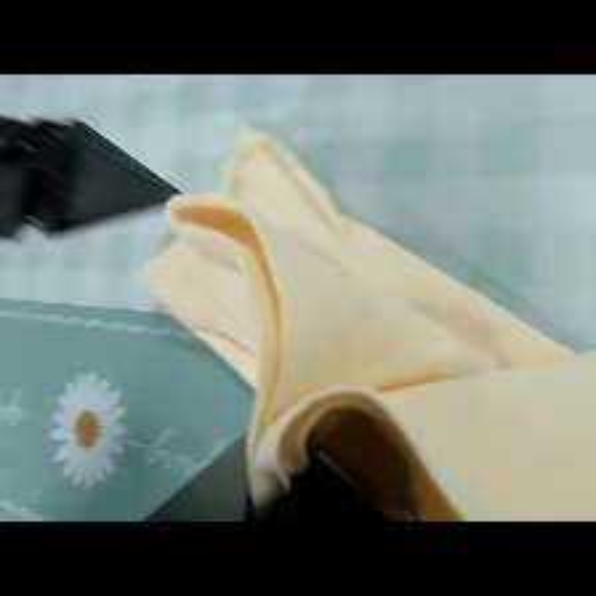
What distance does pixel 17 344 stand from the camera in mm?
735

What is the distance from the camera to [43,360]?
0.70m

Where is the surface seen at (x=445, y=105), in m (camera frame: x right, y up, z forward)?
(0.142, 0.172, 0.465)

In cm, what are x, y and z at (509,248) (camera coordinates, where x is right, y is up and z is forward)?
(17.5, 5.8, 42.7)

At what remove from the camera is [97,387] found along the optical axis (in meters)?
0.65

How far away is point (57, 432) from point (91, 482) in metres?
0.08

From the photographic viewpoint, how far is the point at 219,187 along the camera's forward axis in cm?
58.0

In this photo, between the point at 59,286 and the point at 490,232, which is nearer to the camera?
the point at 490,232

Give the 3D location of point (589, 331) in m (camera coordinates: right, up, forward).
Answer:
(0.212, 0.000, 0.392)

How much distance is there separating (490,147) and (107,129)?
1.396 feet

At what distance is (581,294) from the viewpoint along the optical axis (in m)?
0.40

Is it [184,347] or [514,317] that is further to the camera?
[184,347]

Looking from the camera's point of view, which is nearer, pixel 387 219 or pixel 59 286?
pixel 387 219

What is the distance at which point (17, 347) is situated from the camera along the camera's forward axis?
28.91 inches

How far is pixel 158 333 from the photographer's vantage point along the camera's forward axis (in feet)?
1.99

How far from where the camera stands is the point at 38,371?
707 mm

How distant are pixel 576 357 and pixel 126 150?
1.613ft

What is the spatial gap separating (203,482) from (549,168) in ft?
1.23

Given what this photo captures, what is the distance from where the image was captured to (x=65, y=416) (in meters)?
0.67

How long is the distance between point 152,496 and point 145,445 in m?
0.05

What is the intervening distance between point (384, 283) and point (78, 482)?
0.39 metres
